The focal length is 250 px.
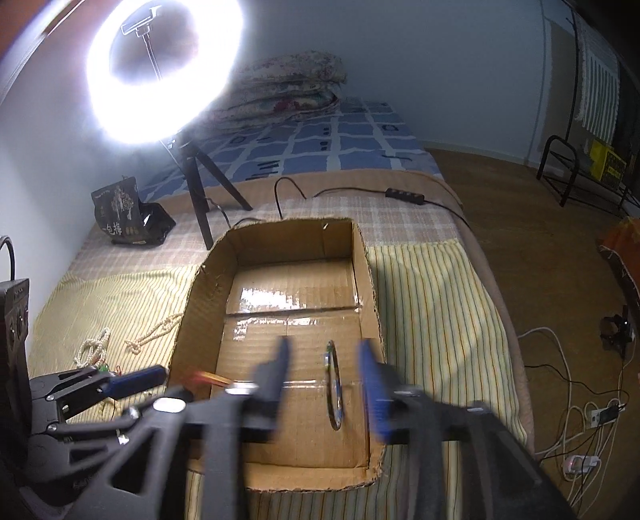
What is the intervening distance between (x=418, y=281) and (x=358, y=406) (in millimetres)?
159

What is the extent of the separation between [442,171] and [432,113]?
457 millimetres

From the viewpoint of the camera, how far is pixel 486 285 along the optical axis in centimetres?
28.2

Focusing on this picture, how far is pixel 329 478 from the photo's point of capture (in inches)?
5.46

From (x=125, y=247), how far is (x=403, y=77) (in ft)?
5.19

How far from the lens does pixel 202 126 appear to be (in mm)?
895

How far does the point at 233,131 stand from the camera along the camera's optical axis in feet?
3.06

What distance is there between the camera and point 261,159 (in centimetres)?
64.4

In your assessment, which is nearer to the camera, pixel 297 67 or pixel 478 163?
pixel 297 67

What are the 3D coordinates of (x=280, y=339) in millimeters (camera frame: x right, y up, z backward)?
(-44, -64, -252)

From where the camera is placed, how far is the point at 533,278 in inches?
25.82

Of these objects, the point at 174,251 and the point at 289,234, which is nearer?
the point at 289,234

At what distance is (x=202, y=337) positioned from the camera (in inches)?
9.03

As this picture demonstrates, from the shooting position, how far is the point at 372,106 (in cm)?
104.8

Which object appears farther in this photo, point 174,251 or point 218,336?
point 174,251

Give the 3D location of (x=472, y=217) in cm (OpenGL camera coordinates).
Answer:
(64.8, 26.3, -89.6)

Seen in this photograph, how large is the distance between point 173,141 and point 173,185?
41.8cm
